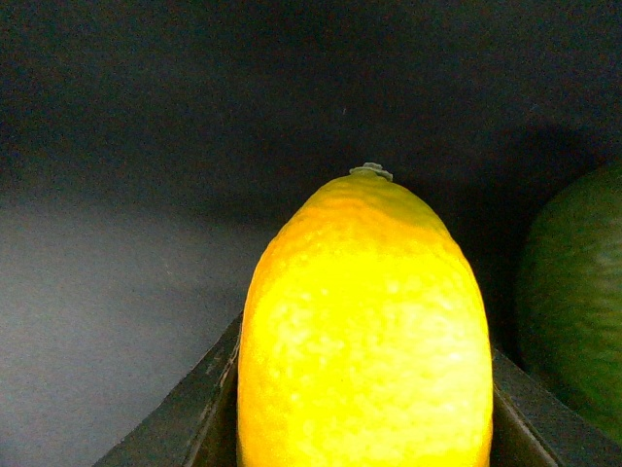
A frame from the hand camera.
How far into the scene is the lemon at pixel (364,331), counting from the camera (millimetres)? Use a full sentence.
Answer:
In this image, the depth of the lemon at pixel (364,331) is roughly 61 mm.
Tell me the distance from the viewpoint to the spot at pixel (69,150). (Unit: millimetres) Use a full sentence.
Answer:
In camera coordinates, the spot at pixel (69,150) has a depth of 121 mm.
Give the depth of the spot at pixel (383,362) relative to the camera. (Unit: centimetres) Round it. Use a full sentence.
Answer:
Relative to the camera, the spot at pixel (383,362) sits at a depth of 6 cm.
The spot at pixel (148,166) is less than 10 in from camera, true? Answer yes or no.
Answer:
yes
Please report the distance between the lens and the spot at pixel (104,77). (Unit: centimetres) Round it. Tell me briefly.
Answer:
The depth of the spot at pixel (104,77) is 12 cm.
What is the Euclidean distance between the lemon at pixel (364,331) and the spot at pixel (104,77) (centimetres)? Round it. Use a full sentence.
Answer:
The actual distance between the lemon at pixel (364,331) and the spot at pixel (104,77) is close to 11 cm.
